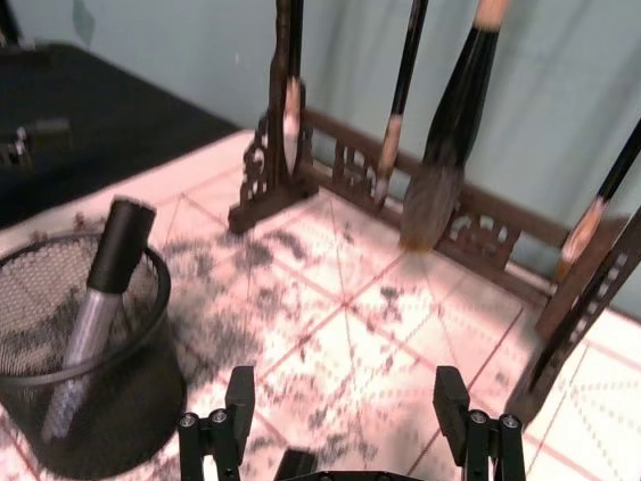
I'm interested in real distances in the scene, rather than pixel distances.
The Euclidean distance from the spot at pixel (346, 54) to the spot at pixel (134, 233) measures 0.299 m.
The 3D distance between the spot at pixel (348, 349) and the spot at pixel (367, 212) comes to 0.103 m.
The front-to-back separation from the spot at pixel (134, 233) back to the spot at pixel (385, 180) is 0.114 m.
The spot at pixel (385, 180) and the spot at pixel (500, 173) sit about 0.125 m from each other.
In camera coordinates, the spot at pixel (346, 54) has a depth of 0.414 m.
